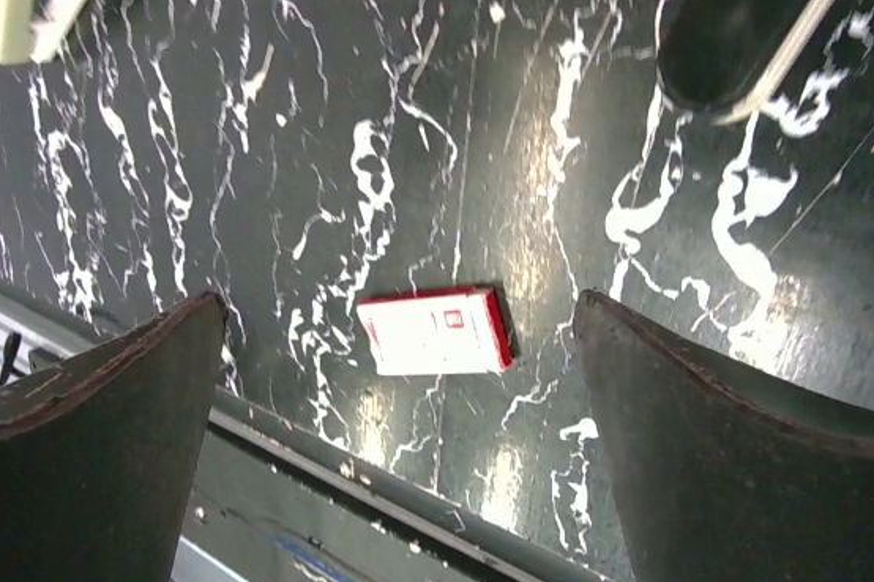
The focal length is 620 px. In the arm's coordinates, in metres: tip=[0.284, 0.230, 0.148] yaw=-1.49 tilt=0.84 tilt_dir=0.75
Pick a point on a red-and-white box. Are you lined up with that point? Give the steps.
Red-and-white box: at (442, 332)
Spot straight below the gripper: (587, 209)
Gap right in the picture ≈ -0.064 m
Gap up in the picture ≈ -0.067 m
Picture right, in the arm's axes = (cos(yaw), sin(yaw)) = (cos(-1.49), sin(-1.49)) = (0.081, -0.997)
Picture up, in the arm's axes = (-sin(yaw), cos(yaw)) = (0.997, 0.081)
Move = gap right × picture right + gap up × picture up = -0.064 × (0.081, -0.997) + (-0.067) × (0.997, 0.081) = (-0.072, 0.058) m
Goal = tip + move = (0.284, 0.230) + (-0.072, 0.058) = (0.212, 0.288) m
Length of the move = √((-0.072)² + 0.058²) = 0.092 m
Lined up (within 0.02 m)? 0.092 ≥ 0.02, so no
